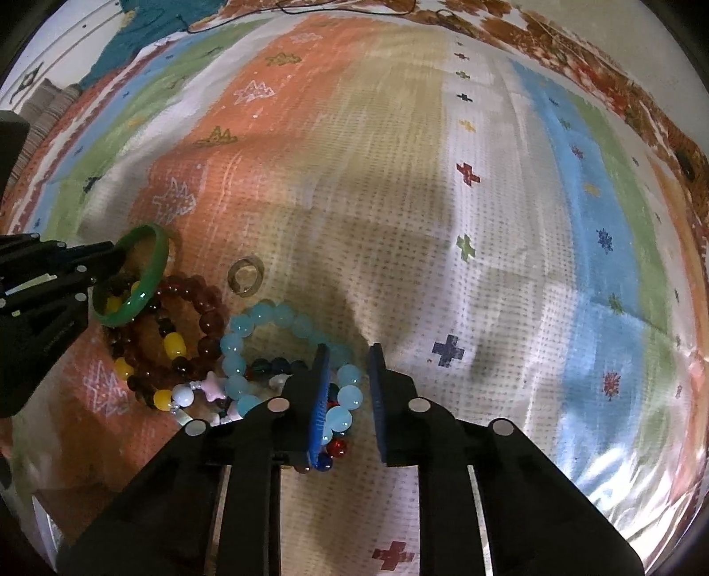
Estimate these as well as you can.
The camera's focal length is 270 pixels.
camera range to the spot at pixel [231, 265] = 0.137 m
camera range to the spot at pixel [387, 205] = 0.146 m
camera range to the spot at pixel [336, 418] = 0.106 m
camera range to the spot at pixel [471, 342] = 0.124 m
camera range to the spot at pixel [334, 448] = 0.108 m
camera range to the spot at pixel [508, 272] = 0.136 m
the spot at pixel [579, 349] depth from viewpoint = 0.123 m
